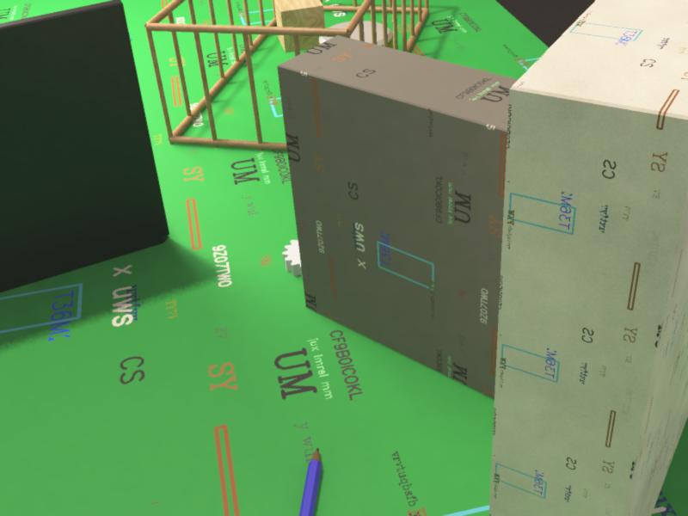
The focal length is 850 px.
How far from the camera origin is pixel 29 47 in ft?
1.861

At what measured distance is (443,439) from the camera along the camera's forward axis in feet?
1.698

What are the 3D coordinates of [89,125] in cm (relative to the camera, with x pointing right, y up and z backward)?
(-18.5, 9.6, -62.0)

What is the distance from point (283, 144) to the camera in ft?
2.710

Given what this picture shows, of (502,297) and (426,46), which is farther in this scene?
(426,46)

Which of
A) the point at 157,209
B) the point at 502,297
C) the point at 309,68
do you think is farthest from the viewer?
the point at 157,209

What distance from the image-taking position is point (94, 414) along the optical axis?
0.555m

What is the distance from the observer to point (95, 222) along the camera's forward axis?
2.199ft

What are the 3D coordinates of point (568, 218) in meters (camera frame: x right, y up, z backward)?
(0.072, 0.013, -0.273)

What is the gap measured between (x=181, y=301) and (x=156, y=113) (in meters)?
0.343

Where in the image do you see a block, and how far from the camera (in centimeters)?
(299, 18), 101.6 centimeters

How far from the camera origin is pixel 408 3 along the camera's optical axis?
45.30 inches

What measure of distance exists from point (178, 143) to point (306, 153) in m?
0.346

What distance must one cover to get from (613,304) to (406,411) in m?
0.274

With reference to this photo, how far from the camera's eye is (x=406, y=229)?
20.35 inches

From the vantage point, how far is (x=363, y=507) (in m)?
0.481

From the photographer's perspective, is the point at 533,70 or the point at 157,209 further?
the point at 157,209

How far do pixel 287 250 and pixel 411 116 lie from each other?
0.232m

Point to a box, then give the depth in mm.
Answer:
(401,199), 507 mm
